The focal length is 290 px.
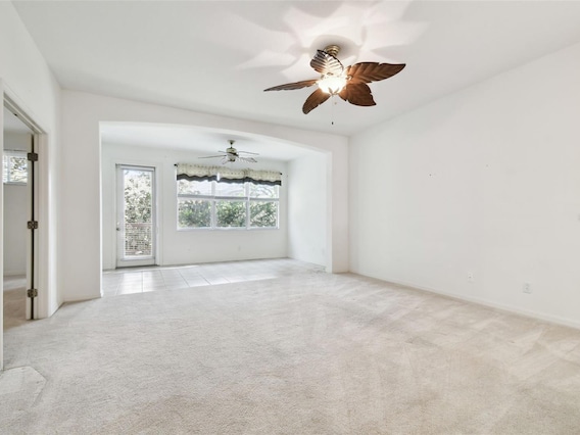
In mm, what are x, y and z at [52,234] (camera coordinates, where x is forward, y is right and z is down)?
(3275, -2716, 194)

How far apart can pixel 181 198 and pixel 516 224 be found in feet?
20.8

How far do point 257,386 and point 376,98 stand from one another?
374cm

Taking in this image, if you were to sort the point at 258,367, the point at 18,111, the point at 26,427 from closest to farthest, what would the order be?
the point at 26,427, the point at 258,367, the point at 18,111

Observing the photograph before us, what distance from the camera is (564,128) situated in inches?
114

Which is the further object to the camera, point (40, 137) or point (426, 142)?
point (426, 142)

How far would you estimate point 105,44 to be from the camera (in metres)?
2.75

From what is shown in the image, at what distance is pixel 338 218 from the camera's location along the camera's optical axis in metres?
5.72

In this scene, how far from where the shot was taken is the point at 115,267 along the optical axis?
620cm

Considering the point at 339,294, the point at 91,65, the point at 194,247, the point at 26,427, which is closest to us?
the point at 26,427

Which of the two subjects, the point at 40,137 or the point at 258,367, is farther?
the point at 40,137

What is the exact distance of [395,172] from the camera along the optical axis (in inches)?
188

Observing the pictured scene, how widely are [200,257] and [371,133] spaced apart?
15.7ft

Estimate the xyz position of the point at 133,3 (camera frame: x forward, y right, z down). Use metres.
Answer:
(2.24, -1.22, -1.67)

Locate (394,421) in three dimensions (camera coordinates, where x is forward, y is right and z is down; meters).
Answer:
(1.52, 0.55, 1.07)

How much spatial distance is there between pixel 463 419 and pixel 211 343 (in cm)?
185

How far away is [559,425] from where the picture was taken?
1502 mm

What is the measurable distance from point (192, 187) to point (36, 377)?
5.47 m

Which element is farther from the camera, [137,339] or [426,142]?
[426,142]

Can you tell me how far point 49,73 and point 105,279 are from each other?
3.37 meters

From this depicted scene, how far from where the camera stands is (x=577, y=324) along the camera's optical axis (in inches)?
110

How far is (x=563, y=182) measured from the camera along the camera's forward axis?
2903mm

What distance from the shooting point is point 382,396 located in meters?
1.73
